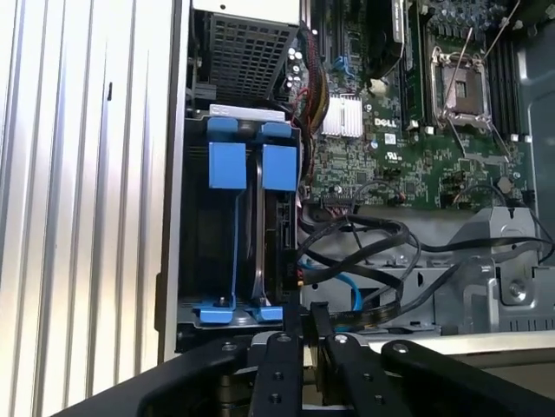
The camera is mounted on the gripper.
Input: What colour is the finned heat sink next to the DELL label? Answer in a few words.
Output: White or silver
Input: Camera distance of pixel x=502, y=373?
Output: About 19.9 centimeters
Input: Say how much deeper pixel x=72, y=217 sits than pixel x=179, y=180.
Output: About 13.9 centimeters
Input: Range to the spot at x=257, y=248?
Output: About 19.9 centimeters
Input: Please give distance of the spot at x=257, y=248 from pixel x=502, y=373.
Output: About 16.1 centimeters
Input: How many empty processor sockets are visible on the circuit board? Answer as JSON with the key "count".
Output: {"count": 1}
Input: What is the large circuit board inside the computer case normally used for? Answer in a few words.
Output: Connecting the computer's components
